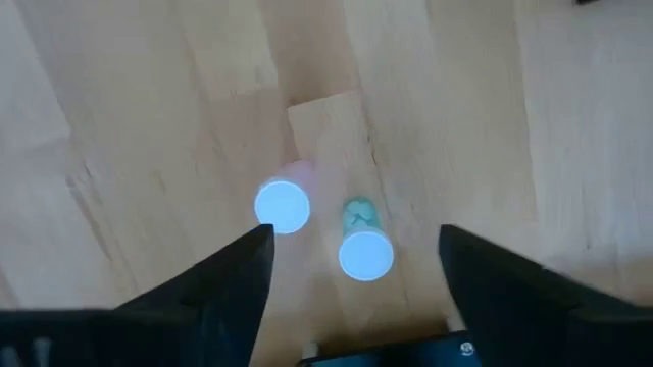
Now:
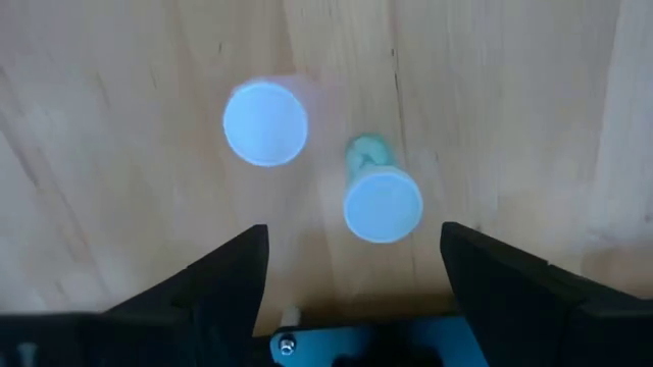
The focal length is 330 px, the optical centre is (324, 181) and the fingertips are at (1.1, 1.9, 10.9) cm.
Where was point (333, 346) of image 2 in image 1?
out of view
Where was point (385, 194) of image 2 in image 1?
[366, 245]
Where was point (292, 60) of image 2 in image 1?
[296, 150]
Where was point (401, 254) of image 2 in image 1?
[394, 289]
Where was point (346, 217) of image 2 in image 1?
[341, 264]
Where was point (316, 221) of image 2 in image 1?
[323, 268]
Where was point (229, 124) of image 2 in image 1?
[258, 210]
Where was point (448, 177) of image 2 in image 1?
[422, 223]
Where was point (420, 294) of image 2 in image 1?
[416, 324]
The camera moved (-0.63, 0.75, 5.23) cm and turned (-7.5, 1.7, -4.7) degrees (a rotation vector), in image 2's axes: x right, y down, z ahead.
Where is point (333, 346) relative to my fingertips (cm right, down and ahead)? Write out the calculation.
In image 1: out of view, so can't triangulate
Depth by eye ≈ 18.1 cm
Right of the camera = (x - centre x) × depth / focal length = (333 - 324) × 18.1 / 330 = 0.5 cm
Down from the camera = (y - centre y) × depth / focal length = (346 - 181) × 18.1 / 330 = 9.1 cm
From the fingertips = (right, down, depth) - fingertips = (0.5, 9.1, 18.1) - (1.1, 1.9, 10.9) = (-0.6, 7.2, 7.2) cm
Is that point where the fingertips would close? no
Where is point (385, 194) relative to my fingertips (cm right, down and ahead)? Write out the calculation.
In image 1: (366, 245)
Lens distortion: small
With the camera's turn undone = (366, 245) rotated by (7.5, -1.7, 4.7) degrees = (352, 204)
Disparity in x = 352 - 385 = -33 px
Pixels from centre = 352 - 324 = 28 px
Depth = (focal length × move right - pixels from centre × move ahead) / disparity = (330 × (-0.63) - 28 × 5.23) / (-33) = (-207.9 - 146.44) / (-33) = -354.34 / (-33) = 10.7 cm
Right of the camera = (x - centre x) × depth / focal length = (385 - 324) × 10.7 / 330 = 2.0 cm
Down from the camera = (y - centre y) × depth / focal length = (194 - 181) × 10.7 / 330 = 0.4 cm
From the fingertips = (right, down, depth) - fingertips = (2.0, 0.4, 10.7) - (1.1, 1.9, 10.9) = (0.9, -1.5, -0.2) cm
Is that point where the fingertips would close? maybe
